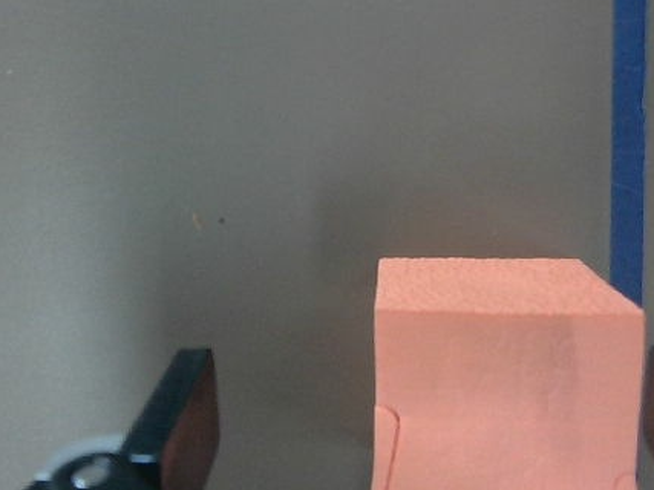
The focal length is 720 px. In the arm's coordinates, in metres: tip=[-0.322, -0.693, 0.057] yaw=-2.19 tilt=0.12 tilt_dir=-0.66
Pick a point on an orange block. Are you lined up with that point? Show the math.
Orange block: at (509, 360)
Going straight down, the gripper lands at: (428, 367)
Offset right in the image ≈ 0.017 m
Offset up in the image ≈ 0.001 m
Image right, in the arm's axes = (cos(yaw), sin(yaw)) = (cos(-2.19), sin(-2.19)) = (-0.580, -0.814)
Image up, in the arm's axes = (-sin(yaw), cos(yaw)) = (0.814, -0.580)
Move = offset right · image right + offset up · image up = 0.017 · (-0.580, -0.814) + 0.001 · (0.814, -0.580) = (-0.009, -0.014) m
Target = tip + move = (-0.322, -0.693) + (-0.009, -0.014) = (-0.331, -0.707) m
Length of the move = √((-0.009)² + (-0.014)²) = 0.017 m
Lined up (within 0.02 m)? 0.017 < 0.02, so yes
